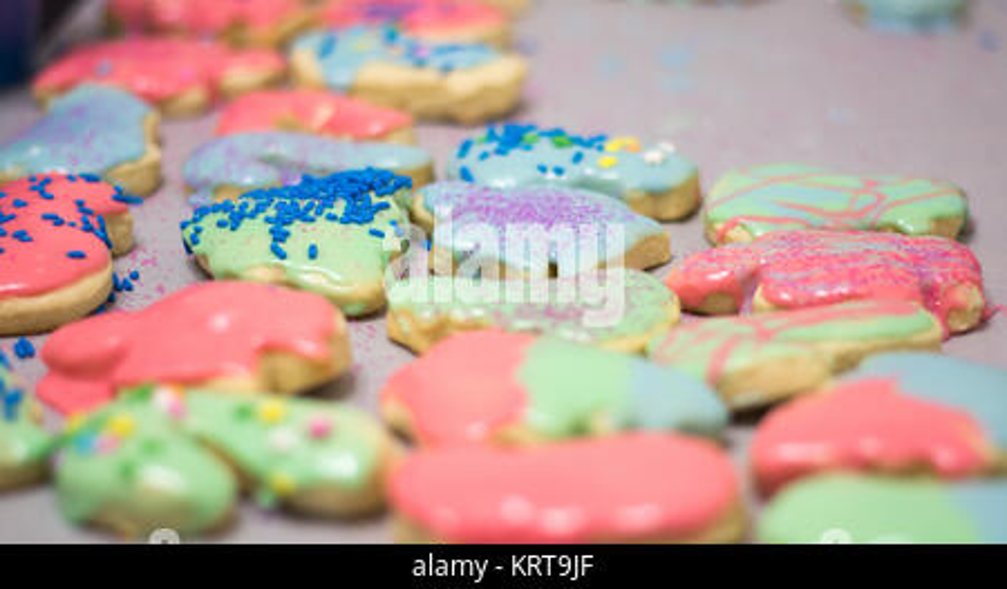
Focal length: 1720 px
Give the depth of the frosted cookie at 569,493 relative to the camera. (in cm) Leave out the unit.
37.3
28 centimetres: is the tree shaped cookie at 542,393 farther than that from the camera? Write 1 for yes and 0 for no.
1
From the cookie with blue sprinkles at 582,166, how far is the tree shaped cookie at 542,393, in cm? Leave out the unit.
14.2
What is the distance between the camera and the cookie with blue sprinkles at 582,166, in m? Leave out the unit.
0.530
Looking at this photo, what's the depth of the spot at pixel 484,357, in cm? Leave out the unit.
42.0
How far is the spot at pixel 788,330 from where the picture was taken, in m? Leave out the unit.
0.436
